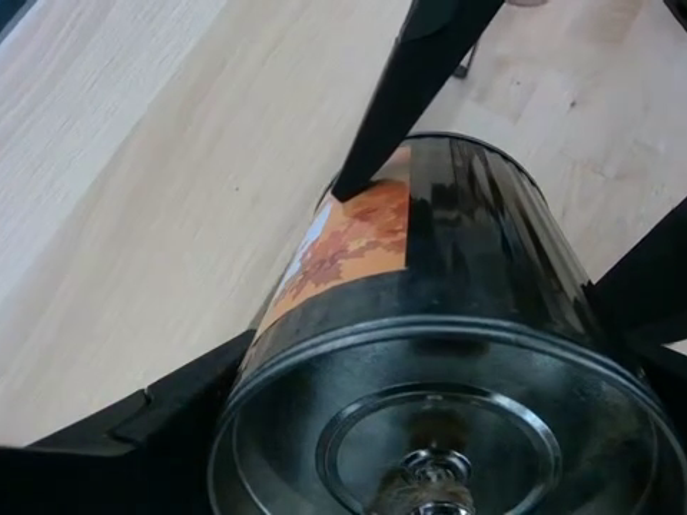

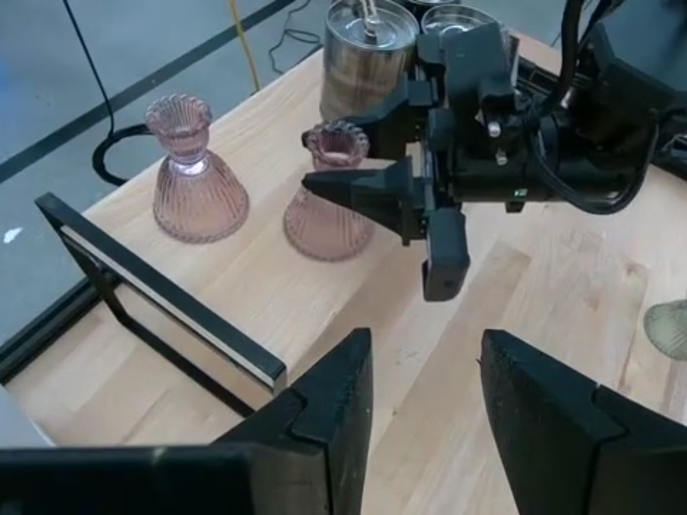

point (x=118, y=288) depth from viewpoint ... 450 mm
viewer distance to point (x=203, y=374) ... 441 mm
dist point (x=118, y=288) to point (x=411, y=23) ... 353 mm
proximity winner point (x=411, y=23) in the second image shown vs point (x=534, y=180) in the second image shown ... point (x=534, y=180) in the second image shown
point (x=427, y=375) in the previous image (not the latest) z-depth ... 69 mm
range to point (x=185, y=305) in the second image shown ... 283 mm
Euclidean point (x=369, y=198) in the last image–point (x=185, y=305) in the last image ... 128 mm
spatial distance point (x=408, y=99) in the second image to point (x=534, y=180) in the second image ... 94 mm
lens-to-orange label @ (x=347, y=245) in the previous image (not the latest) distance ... 85 mm
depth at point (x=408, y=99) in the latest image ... 293 mm
